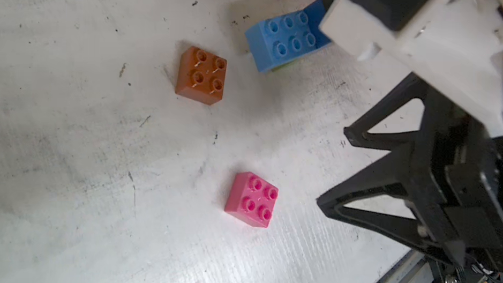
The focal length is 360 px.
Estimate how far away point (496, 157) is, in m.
0.174
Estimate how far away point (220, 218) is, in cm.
28.1
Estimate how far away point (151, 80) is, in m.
0.266
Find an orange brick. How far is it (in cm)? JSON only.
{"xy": [201, 75], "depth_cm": 26.4}
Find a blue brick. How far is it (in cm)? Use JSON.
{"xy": [285, 38], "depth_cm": 26.4}
